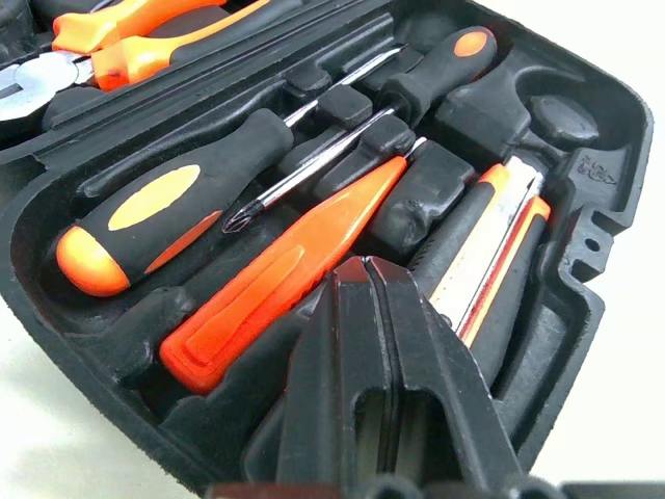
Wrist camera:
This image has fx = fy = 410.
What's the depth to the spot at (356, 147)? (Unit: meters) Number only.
0.15
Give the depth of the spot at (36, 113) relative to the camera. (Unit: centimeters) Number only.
13
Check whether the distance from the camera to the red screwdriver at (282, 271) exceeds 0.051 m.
yes
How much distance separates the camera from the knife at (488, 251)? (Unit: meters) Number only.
0.13
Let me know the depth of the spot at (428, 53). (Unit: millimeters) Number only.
190
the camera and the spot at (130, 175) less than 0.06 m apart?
no
